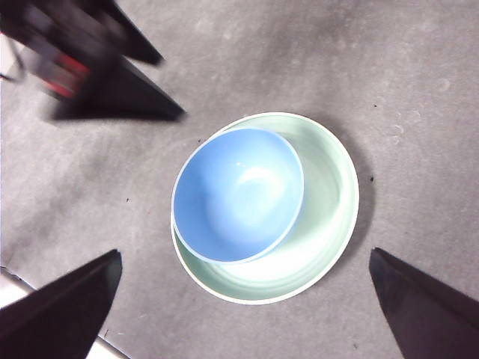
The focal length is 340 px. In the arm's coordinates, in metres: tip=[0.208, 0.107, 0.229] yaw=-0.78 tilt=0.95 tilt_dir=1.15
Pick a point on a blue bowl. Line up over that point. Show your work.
Blue bowl: at (236, 201)
Where the gripper would land: (351, 318)
Error right in the picture ≈ -0.103 m
Error up in the picture ≈ 0.121 m
Picture right, in the arm's axes = (cos(yaw), sin(yaw)) = (cos(-0.78), sin(-0.78)) = (0.711, -0.703)
Picture up, in the arm's axes = (-sin(yaw), cos(yaw)) = (0.703, 0.711)
Move = error right × picture right + error up × picture up = -0.103 × (0.711, -0.703) + 0.121 × (0.703, 0.711) = (0.012, 0.158) m
Goal = tip + move = (0.208, 0.107) + (0.012, 0.158) = (0.220, 0.265) m
Distance to move = √(0.012² + 0.158²) = 0.158 m
Lined up before moving (within 0.02 m)? 0.158 ≥ 0.02, so no
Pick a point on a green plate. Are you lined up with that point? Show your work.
Green plate: at (278, 276)
Where the gripper would land: (351, 318)
Error right in the picture ≈ -0.061 m
Error up in the picture ≈ 0.039 m
Picture right, in the arm's axes = (cos(yaw), sin(yaw)) = (cos(-0.78), sin(-0.78)) = (0.711, -0.703)
Picture up, in the arm's axes = (-sin(yaw), cos(yaw)) = (0.703, 0.711)
Move = error right × picture right + error up × picture up = -0.061 × (0.711, -0.703) + 0.039 × (0.703, 0.711) = (-0.016, 0.071) m
Goal = tip + move = (0.208, 0.107) + (-0.016, 0.071) = (0.192, 0.178) m
Distance to move = √((-0.016)² + 0.071²) = 0.073 m
Lined up (within 0.02 m)? 0.073 ≥ 0.02, so no
